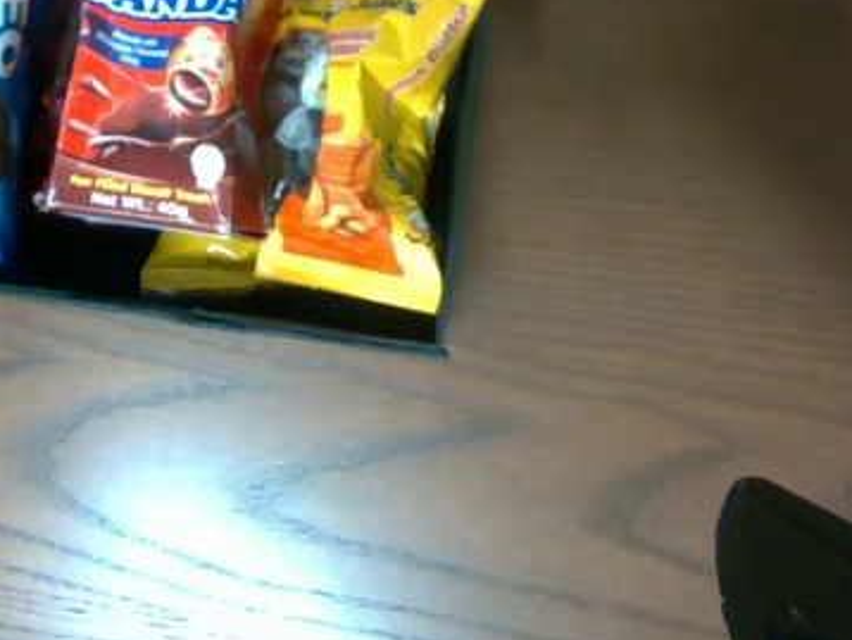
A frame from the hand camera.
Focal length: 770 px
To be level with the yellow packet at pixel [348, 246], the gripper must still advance 14.8 cm.
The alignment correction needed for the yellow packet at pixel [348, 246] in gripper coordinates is 0.4 cm to the right and 2.5 cm down.
